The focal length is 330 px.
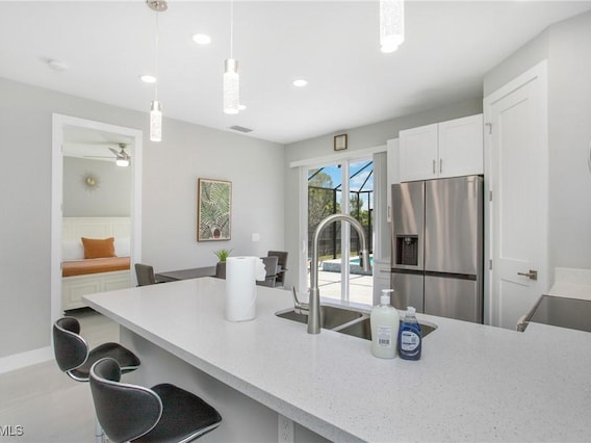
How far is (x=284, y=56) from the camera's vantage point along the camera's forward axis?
256 cm

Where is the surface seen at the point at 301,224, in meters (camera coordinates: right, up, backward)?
(0.09, -0.04, -5.36)

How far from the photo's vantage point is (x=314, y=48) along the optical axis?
8.02ft

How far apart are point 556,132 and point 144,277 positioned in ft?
11.6

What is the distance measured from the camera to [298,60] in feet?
8.63

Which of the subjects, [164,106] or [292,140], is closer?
[164,106]

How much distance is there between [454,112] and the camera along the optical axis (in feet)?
12.0

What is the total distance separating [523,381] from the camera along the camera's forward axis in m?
0.89

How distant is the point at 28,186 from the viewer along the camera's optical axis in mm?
2975

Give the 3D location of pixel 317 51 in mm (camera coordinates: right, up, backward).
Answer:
(167, 1294, -2490)

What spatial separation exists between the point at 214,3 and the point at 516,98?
7.39 feet

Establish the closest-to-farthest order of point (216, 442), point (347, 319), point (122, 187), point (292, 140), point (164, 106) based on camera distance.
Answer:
point (216, 442) < point (347, 319) < point (164, 106) < point (292, 140) < point (122, 187)

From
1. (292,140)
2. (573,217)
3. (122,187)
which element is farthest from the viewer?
(122,187)

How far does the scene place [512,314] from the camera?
8.38 ft

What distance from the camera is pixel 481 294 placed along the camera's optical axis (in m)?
2.82

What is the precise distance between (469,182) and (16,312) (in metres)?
4.23

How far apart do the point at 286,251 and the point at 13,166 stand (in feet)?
12.1

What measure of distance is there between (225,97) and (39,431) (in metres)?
2.40

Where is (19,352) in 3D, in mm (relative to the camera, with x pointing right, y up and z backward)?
(-2550, -1204, -2919)

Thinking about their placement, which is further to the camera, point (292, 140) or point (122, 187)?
point (122, 187)

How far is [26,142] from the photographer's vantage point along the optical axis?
9.73 feet

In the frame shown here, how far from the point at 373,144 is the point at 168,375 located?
12.1 feet

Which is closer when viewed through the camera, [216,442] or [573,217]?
[216,442]
